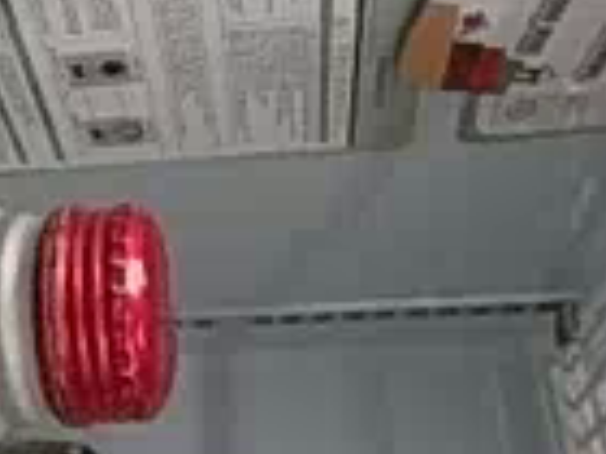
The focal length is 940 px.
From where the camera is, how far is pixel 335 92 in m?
0.314

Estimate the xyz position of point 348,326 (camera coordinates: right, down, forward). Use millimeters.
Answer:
(19, 47, 458)

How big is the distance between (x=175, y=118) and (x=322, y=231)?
3.74 inches

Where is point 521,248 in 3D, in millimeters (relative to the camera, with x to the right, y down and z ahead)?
(84, 9, 411)

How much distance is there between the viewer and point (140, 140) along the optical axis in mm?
329

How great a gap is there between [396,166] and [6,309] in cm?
23.1

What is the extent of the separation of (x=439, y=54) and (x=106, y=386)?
18.9 centimetres

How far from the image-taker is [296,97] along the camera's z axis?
12.43 inches

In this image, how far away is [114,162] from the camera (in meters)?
0.338

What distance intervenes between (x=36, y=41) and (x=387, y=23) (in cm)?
10.4

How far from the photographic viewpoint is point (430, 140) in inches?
13.39

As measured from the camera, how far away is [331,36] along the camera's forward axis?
0.291m

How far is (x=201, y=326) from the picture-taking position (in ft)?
1.483

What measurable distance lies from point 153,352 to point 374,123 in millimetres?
201

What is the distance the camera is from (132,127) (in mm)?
322

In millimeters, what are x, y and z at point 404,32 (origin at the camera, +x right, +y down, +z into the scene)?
(28, -57, 293)

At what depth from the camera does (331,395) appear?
1.517 feet

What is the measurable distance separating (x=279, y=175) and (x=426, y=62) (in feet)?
0.247
